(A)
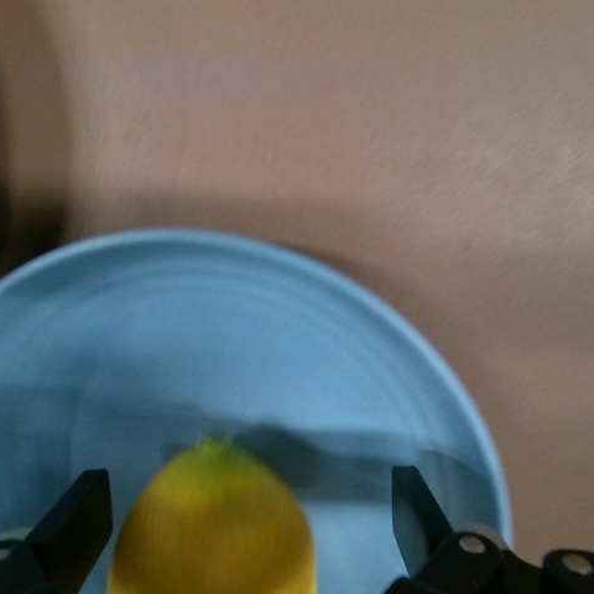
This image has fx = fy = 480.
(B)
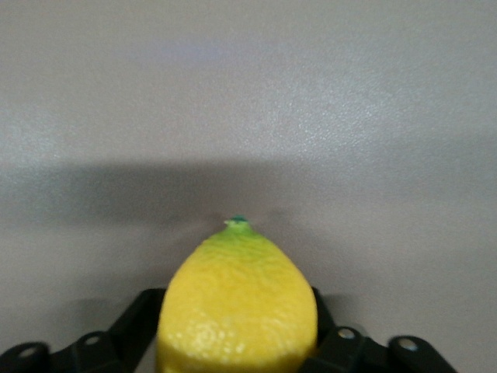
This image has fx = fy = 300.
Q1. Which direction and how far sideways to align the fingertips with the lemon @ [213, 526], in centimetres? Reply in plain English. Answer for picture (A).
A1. Something like 0.9 cm left.

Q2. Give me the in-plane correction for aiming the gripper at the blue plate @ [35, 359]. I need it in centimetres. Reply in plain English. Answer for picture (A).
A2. Roughly 7.4 cm left and 3.9 cm up.

